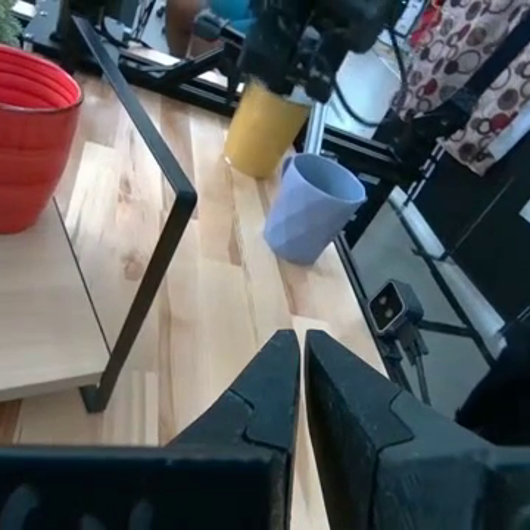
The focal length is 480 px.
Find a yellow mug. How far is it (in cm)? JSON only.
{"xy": [265, 125], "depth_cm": 61.4}
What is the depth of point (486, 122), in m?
2.44
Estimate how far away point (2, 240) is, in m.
0.33
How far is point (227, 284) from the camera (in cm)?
46.7
